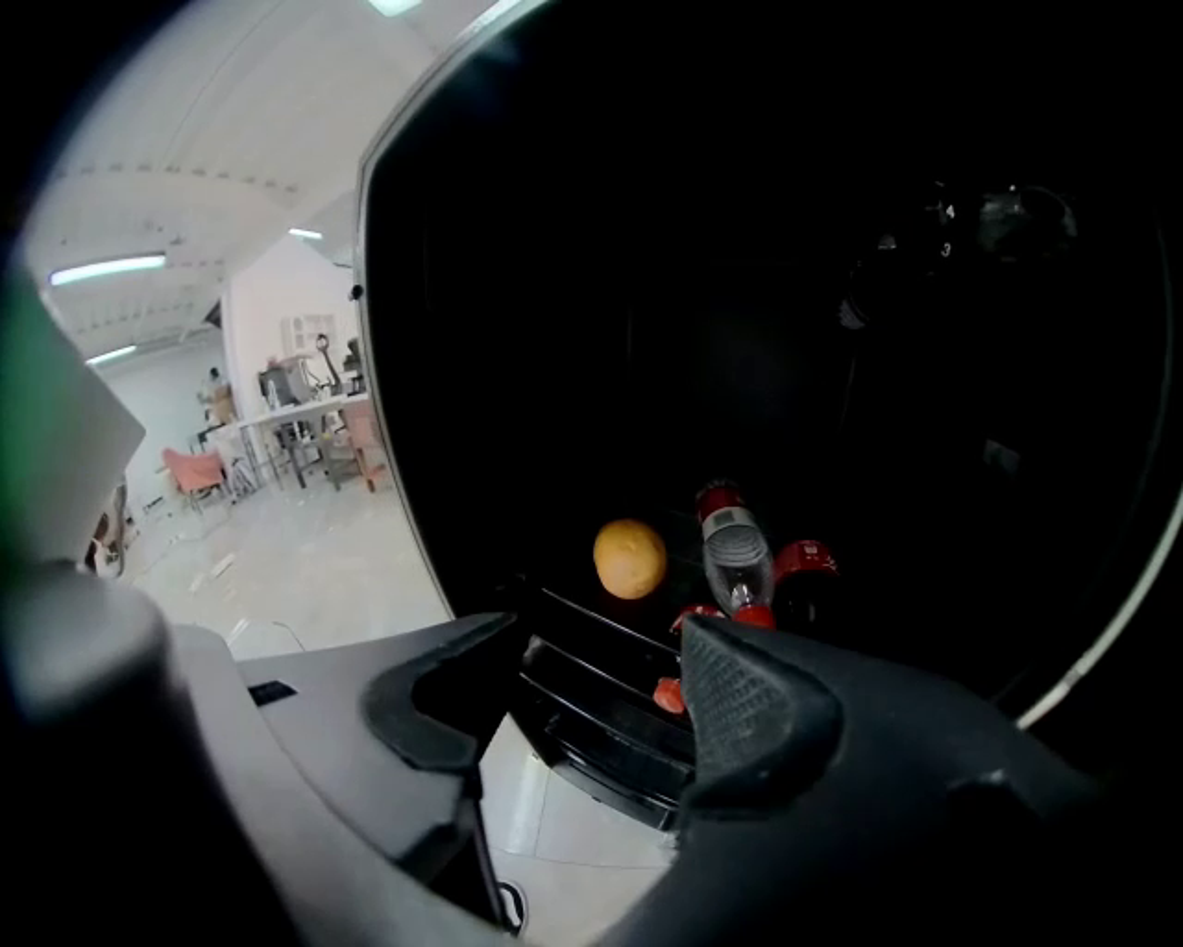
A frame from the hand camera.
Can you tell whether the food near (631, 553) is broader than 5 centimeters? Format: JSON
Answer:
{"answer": true}
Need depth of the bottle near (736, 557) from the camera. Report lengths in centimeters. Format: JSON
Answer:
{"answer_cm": 25.4}
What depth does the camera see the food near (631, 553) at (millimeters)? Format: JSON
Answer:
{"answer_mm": 237}
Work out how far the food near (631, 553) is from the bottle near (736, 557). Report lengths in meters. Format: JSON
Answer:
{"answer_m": 0.110}
